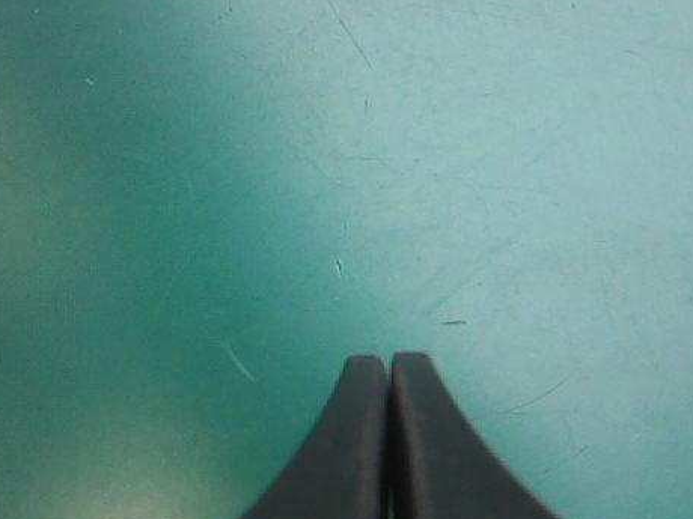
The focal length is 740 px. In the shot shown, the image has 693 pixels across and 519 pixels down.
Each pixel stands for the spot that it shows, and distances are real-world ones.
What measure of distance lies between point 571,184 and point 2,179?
0.785 feet

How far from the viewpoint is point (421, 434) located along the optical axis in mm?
91

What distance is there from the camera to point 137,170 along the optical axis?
32.0 cm

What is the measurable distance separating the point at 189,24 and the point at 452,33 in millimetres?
117

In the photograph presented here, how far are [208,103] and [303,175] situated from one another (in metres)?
0.05

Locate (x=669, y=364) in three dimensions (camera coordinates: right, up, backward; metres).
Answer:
(0.122, -0.040, -0.280)

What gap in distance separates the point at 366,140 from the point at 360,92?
22mm

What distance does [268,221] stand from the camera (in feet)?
1.01

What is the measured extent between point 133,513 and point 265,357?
7.4 cm

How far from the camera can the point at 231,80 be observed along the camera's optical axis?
324 mm

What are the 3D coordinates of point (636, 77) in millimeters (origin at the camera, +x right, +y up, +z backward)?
(121, 76, -303)

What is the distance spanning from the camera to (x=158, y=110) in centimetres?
32.5

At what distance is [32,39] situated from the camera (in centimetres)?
33.8

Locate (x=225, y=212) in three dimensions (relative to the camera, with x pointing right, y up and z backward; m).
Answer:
(-0.050, 0.020, -0.312)

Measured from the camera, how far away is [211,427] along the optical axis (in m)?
0.29

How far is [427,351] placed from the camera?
29.1cm

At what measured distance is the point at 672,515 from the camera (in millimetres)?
270

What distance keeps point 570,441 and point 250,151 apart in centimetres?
17.2
